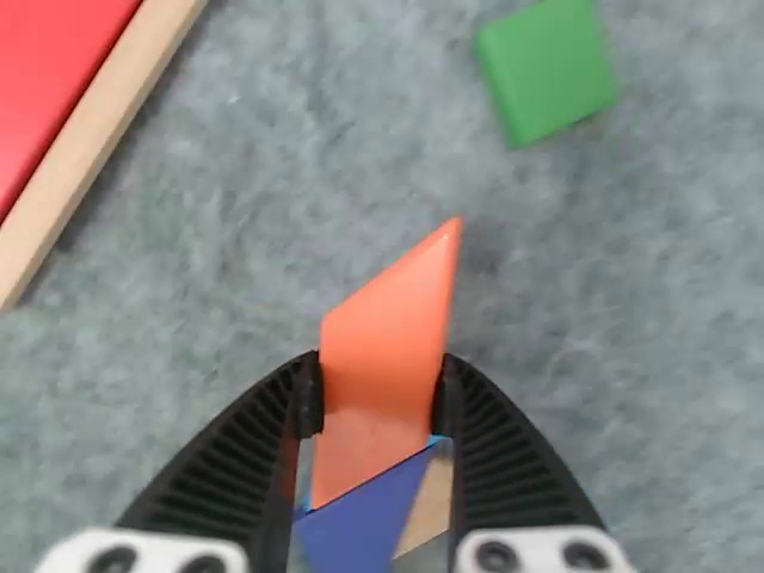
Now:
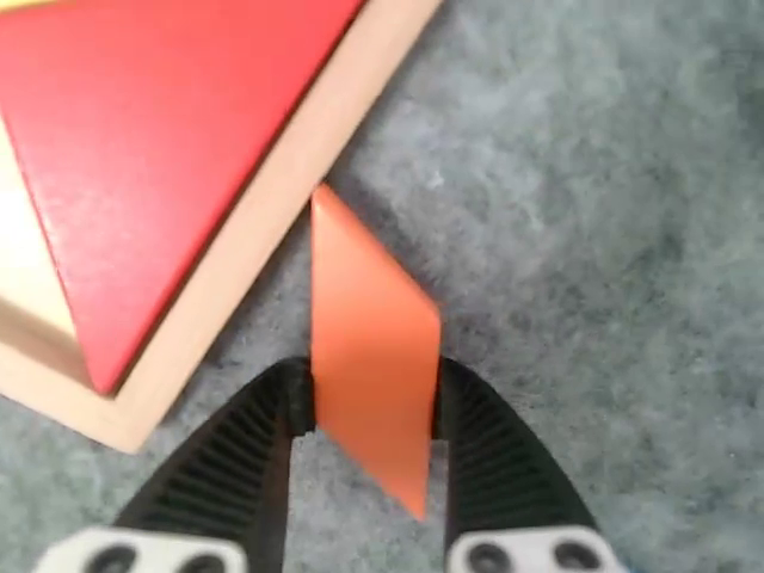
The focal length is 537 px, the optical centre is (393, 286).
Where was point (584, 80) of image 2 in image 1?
[333, 26]
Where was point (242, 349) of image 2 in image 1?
[90, 240]
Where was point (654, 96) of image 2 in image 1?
[384, 37]
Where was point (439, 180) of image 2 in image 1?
[237, 97]
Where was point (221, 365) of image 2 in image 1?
[71, 253]
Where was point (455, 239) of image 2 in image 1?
[254, 143]
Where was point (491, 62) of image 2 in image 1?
[264, 13]
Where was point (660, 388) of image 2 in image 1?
hidden
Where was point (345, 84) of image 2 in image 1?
[152, 20]
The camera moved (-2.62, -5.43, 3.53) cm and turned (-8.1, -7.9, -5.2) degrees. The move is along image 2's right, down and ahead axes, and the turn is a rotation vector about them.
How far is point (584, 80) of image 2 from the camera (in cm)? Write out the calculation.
In image 1: (333, 26)
Lens distortion: small
With the camera's turn undone = (333, 26) rotated by (8.1, 7.9, 5.2) degrees = (435, -76)
Shift in y = -76 − 80 = -156 px
Pixels from centre = -76 − 286 = -362 px
Depth = (focal length × move down − pixels from centre × move ahead) / shift = (537 × (-5.43) − (-362) × 3.53) / (-156) = (-2915.91 − (-1277.86)) / (-156) = -1638.05 / (-156) = 10.5 cm
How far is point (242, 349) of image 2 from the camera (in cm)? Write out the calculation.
In image 1: (90, 240)
Lens distortion: small
With the camera's turn undone = (90, 240) rotated by (8.1, 7.9, 5.2) degrees = (183, 144)
Shift in y = 144 − 349 = -205 px
Pixels from centre = 144 − 286 = -142 px
Depth = (focal length × move down − pixels from centre × move ahead) / shift = (537 × (-5.43) − (-142) × 3.53) / (-205) = (-2915.91 − (-501.26)) / (-205) = -2414.65 / (-205) = 11.8 cm
